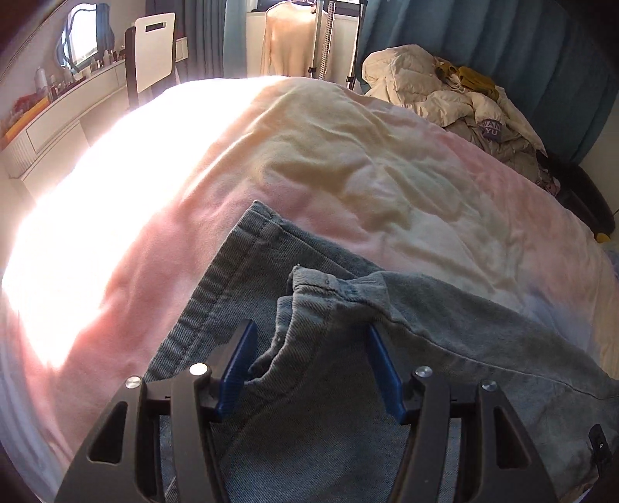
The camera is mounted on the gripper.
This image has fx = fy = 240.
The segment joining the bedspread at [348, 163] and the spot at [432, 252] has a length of 12.3 cm.
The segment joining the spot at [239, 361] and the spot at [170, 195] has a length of 17.1 cm.
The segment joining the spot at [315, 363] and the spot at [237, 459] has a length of 7.3 cm.
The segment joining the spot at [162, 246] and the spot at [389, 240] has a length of 19.1 cm.
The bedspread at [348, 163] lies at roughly 22.8 cm from the camera.
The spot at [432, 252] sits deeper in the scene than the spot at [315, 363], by 9.3 cm.
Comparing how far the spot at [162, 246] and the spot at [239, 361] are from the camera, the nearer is the spot at [239, 361].
